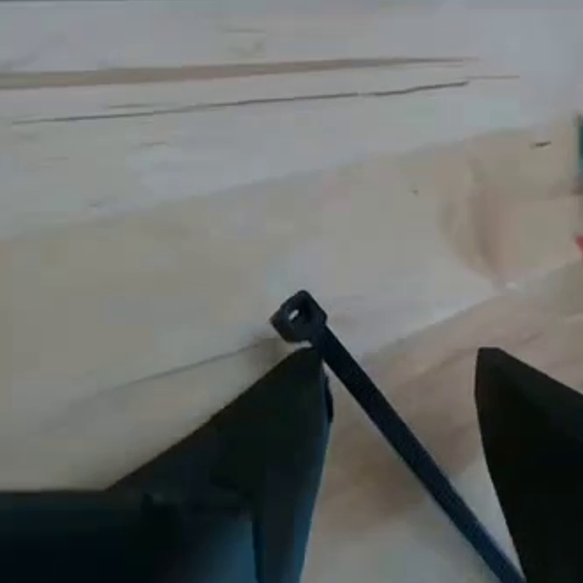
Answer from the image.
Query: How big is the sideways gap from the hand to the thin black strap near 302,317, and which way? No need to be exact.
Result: Left 2cm.
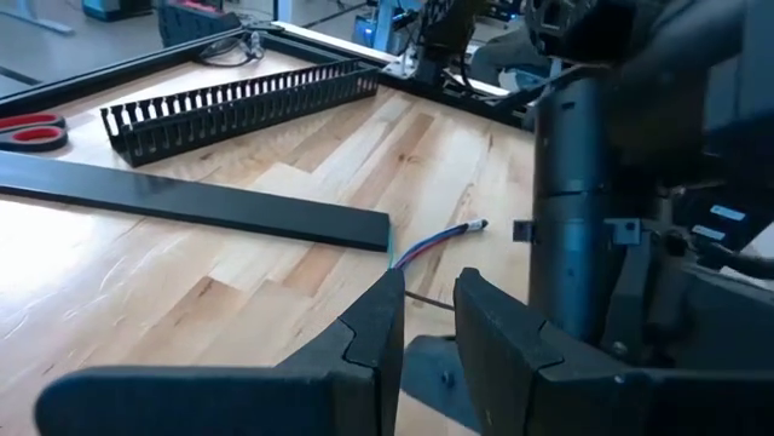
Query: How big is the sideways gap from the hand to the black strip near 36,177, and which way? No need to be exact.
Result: Left 34cm.
